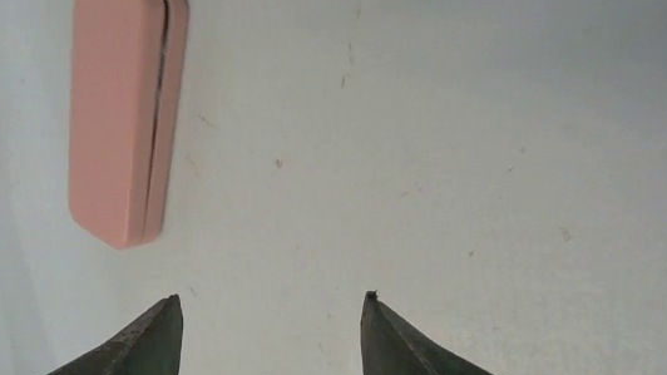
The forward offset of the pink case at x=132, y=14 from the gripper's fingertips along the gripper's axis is 20.3 cm.
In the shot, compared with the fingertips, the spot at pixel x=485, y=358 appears lower.
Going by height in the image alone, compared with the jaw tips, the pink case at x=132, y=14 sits higher.
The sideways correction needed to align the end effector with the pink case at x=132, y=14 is 7.6 cm to the left.
